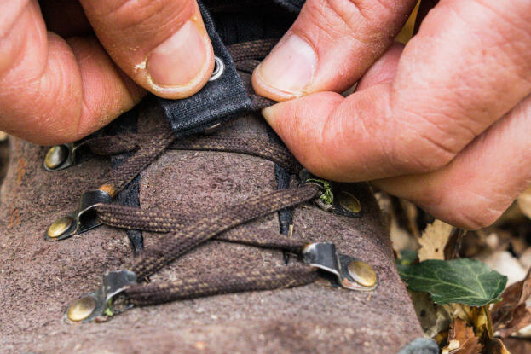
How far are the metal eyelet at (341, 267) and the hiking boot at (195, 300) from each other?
3.5 centimetres
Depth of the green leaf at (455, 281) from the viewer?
25.3 centimetres
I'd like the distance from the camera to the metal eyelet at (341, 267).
20.3 centimetres
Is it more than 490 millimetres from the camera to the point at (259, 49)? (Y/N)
N
